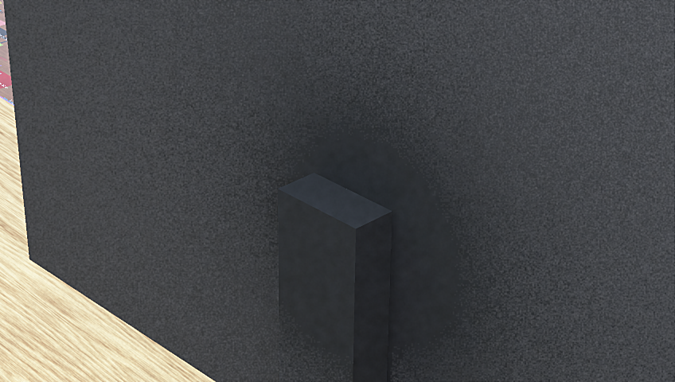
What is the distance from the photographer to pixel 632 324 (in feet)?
2.12

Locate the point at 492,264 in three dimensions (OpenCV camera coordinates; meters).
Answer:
(0.071, 0.034, 0.695)

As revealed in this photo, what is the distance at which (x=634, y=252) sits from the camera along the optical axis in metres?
0.63

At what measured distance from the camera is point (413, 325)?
2.466ft

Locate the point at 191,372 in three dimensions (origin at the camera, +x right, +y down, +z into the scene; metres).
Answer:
(-0.106, 0.131, 1.092)

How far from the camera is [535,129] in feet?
2.13

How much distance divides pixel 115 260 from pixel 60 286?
0.26 m

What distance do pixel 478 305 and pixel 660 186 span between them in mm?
133

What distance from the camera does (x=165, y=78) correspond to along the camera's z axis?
2.745 ft

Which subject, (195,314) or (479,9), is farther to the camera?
(195,314)

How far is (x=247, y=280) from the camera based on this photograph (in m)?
0.84

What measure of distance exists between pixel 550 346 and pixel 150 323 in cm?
33.1

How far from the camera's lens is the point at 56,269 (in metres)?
1.00

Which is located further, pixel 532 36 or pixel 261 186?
pixel 261 186

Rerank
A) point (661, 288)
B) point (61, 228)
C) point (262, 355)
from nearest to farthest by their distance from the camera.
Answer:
point (661, 288)
point (262, 355)
point (61, 228)

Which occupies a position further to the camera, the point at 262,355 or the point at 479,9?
the point at 262,355

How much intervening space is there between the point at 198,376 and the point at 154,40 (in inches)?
13.15

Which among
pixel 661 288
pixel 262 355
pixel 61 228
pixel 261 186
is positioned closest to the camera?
pixel 661 288

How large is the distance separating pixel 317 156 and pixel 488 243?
0.11 metres

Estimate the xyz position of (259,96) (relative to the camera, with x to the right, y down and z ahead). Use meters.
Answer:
(-0.041, -0.049, 0.781)

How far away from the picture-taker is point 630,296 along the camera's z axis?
0.64 m

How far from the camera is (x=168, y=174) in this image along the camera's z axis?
0.87 m

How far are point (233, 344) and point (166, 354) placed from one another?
24.6cm
